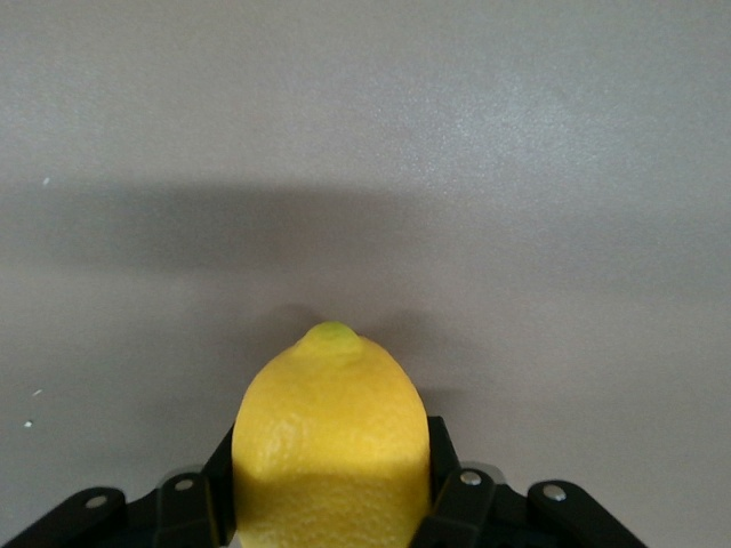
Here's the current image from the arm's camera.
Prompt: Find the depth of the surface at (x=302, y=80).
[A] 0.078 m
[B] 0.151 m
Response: B

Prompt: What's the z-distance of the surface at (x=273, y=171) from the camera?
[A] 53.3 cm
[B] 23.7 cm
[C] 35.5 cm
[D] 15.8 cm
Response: D

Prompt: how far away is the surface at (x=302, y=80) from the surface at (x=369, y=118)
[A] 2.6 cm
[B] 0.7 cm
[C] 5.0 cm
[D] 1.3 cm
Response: A

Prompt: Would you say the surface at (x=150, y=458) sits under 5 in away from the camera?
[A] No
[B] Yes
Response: A

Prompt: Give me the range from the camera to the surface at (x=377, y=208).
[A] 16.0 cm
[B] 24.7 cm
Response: A

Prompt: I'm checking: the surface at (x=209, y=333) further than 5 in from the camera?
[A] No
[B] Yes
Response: B

